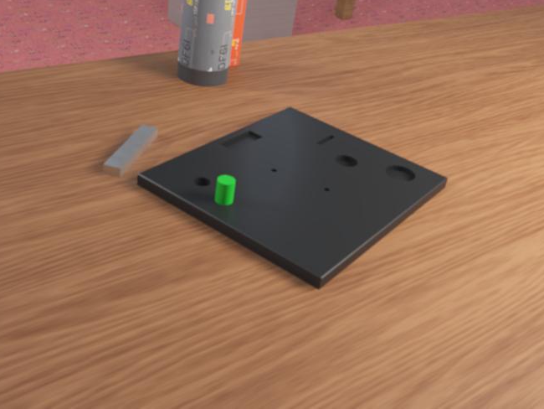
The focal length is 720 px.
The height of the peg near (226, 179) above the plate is 1.5 centimetres.
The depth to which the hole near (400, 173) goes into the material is 0.4 centimetres.
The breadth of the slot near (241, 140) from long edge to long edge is 1.3 centimetres.
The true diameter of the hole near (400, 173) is 2.3 centimetres.
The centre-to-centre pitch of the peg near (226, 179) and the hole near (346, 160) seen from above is 11.5 centimetres.
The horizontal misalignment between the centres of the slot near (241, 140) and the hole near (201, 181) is 7.1 centimetres.
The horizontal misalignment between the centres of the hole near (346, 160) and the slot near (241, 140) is 8.0 centimetres.
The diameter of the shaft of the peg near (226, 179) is 1.1 centimetres.
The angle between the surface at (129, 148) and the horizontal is 0°.
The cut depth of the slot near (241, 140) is 0.3 centimetres.
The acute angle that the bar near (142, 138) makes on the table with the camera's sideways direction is 76°.
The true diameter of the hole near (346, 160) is 1.7 centimetres.
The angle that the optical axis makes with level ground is 32°.
